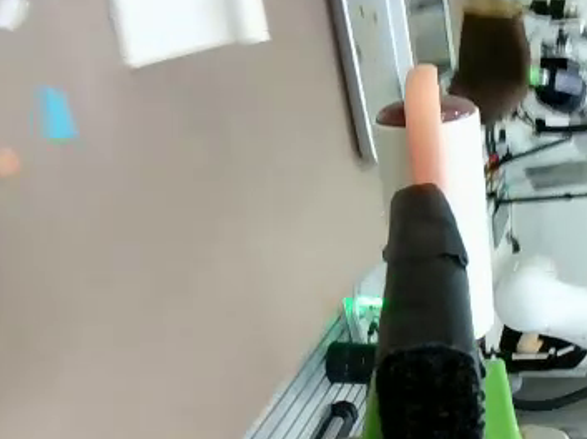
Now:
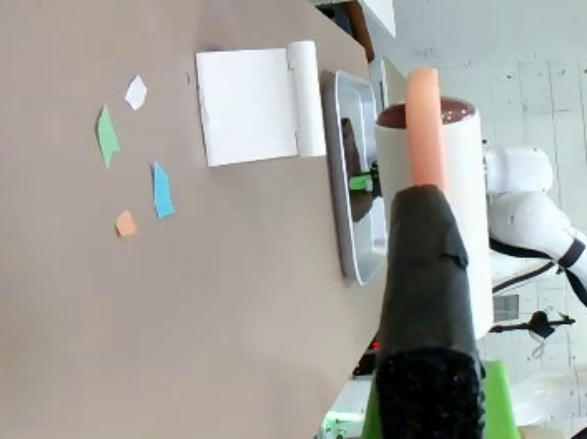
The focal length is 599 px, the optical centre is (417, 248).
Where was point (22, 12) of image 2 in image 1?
out of view
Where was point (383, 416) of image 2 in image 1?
on the gripper
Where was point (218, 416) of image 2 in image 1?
[157, 347]
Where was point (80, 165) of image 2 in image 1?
out of view
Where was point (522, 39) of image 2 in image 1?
out of view
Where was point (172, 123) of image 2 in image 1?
[68, 32]
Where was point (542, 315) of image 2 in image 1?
out of view
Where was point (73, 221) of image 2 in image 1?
out of view
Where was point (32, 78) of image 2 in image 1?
out of view
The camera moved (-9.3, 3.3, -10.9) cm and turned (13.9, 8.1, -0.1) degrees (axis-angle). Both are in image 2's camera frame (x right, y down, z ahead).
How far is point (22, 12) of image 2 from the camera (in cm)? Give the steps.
Same point in image 1: out of view, so can't triangulate
Depth by eye ≈ 26.5 cm
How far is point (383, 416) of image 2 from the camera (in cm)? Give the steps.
Same point in image 1: it moves with the camera, so can't triangulate
Depth by eye ≈ 10.4 cm
